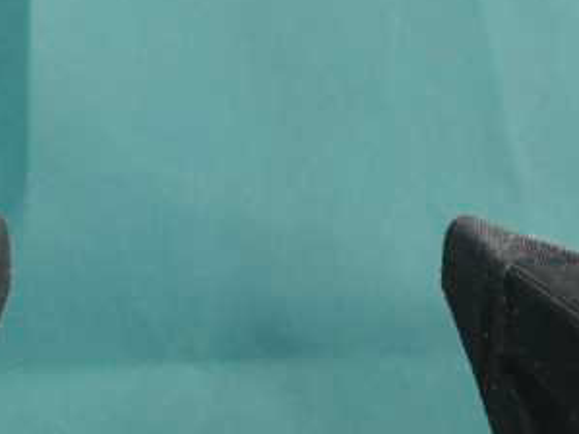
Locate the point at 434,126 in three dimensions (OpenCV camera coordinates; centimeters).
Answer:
(4.0, -2.5, 34.8)

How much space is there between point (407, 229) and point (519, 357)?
7.43 inches

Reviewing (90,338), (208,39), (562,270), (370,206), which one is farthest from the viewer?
(208,39)

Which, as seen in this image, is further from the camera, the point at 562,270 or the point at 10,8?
the point at 10,8

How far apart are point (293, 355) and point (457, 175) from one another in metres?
0.072

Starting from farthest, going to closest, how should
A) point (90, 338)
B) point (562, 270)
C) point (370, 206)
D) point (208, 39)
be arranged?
point (208, 39) > point (370, 206) > point (90, 338) > point (562, 270)

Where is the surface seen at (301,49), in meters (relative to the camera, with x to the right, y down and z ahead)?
(0.003, -0.049, 0.361)

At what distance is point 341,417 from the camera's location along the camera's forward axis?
29.9 cm

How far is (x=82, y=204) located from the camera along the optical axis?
1.073 feet

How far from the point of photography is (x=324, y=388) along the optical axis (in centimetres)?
30.3

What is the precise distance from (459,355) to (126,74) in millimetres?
124

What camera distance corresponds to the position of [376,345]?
0.310 meters

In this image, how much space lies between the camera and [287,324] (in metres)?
0.312

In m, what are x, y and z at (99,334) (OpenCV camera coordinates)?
(-0.047, 0.029, 0.307)

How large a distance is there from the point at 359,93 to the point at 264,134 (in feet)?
0.101

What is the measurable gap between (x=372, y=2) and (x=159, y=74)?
6.9cm

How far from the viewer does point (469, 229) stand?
6.12 inches

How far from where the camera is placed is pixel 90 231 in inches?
12.72

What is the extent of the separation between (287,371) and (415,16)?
0.404ft

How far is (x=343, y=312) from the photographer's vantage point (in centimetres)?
31.5

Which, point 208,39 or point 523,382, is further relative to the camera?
point 208,39

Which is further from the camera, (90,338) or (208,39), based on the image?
(208,39)

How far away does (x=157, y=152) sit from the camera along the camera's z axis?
1.109 feet
